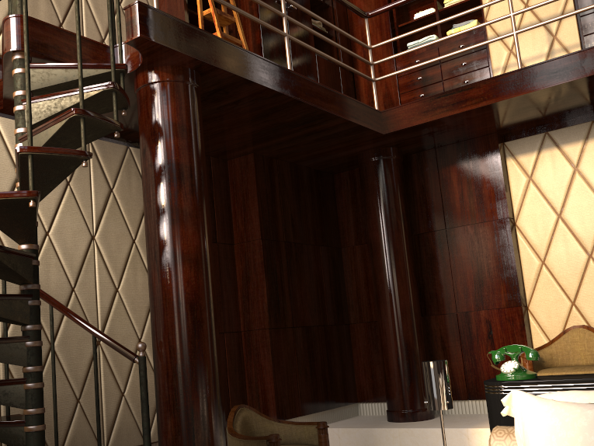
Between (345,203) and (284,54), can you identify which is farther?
(345,203)

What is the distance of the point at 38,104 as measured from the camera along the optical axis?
2.89m

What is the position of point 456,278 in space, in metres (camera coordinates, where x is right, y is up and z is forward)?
(1.14, -0.40, 4.98)

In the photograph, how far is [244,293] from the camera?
15.5ft

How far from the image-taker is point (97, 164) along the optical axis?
3930mm

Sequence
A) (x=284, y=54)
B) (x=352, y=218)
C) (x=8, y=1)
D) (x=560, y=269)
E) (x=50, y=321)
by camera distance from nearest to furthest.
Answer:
(x=50, y=321) < (x=8, y=1) < (x=560, y=269) < (x=284, y=54) < (x=352, y=218)

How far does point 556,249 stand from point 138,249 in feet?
9.04

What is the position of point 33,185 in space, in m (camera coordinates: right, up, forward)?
(-0.96, 0.14, 2.48)

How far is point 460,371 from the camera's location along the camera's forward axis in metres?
4.90

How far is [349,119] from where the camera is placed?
14.1 feet

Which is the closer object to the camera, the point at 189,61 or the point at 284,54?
the point at 189,61

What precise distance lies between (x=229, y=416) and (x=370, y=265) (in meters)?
1.97

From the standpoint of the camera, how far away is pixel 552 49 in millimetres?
4844

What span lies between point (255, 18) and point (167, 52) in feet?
2.67

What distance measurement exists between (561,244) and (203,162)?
2664 millimetres

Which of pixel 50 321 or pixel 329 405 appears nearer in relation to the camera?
pixel 50 321

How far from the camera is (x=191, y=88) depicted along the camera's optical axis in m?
3.27

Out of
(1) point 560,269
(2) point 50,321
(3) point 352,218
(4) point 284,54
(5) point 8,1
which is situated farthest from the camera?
(3) point 352,218

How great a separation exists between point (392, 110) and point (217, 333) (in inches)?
87.6

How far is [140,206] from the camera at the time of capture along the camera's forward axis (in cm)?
415

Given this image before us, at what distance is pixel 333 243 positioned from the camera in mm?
5463

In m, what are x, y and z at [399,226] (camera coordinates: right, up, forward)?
(0.73, -0.03, 4.93)

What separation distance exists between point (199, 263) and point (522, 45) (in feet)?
10.2
